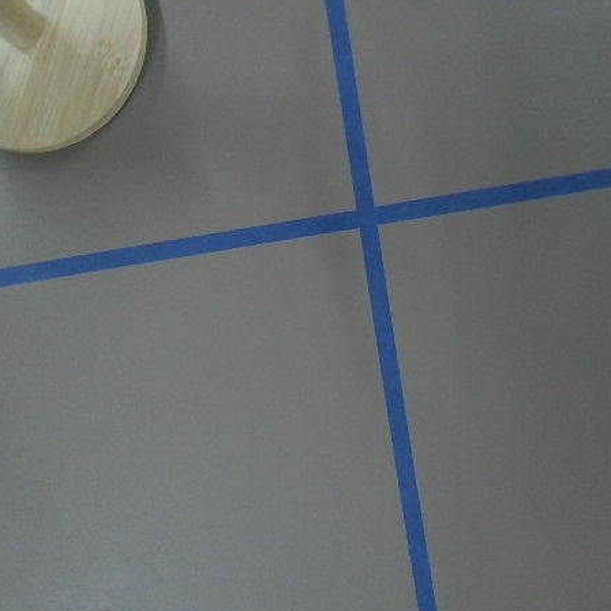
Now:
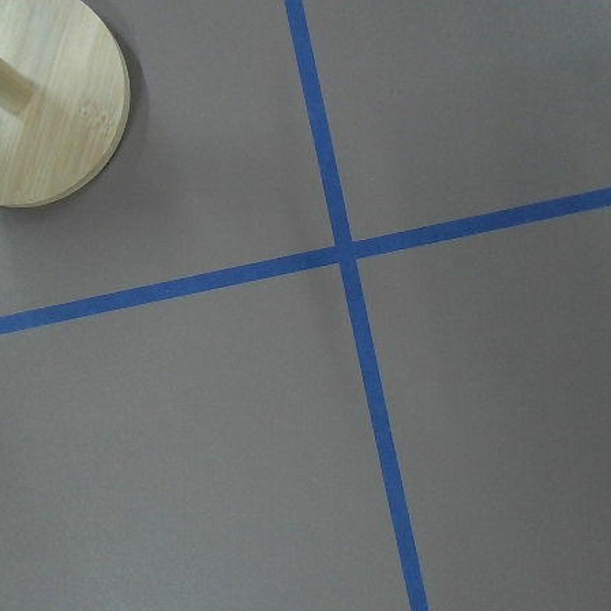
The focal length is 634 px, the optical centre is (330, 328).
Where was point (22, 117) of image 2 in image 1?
[31, 55]
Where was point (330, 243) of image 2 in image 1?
[352, 207]
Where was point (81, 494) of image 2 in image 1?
[80, 456]
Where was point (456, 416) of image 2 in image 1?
[473, 393]
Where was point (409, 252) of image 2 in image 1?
[434, 221]
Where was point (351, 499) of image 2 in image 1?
[360, 474]
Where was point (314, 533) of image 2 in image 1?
[320, 507]
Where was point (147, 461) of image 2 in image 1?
[151, 425]
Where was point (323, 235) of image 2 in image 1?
[345, 198]
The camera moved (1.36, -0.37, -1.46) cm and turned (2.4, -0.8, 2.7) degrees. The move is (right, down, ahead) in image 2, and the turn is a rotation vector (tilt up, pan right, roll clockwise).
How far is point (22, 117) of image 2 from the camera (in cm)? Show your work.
In image 1: (31, 55)
Lens distortion: small
Without the rotation = (31, 55) rotated by (-2.4, 0.8, -2.7) degrees = (35, 101)
Parallax in y = 101 - 117 = -16 px
Pixels from centre = 101 - 328 = -227 px
Depth = (focal length * move down - pixels from centre * move ahead) / parallax = (634 * (-0.37) - (-227) * (-1.46)) / (-16) = (-234.58 - 331.42) / (-16) = -566 / (-16) = 35.4 cm
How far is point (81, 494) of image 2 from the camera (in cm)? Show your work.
In image 1: (80, 456)
Lens distortion: small
Without the rotation = (80, 456) rotated by (-2.4, 0.8, -2.7) degrees = (95, 495)
Parallax in x = 95 - 81 = 14 px
Pixels from centre = 95 - 330 = -235 px
Depth = (focal length * move right - pixels from centre * move ahead) / parallax = (634 * 1.36 - (-235) * (-1.46)) / 14 = (862.24 - 343.1) / 14 = 519.14 / 14 = 37.1 cm
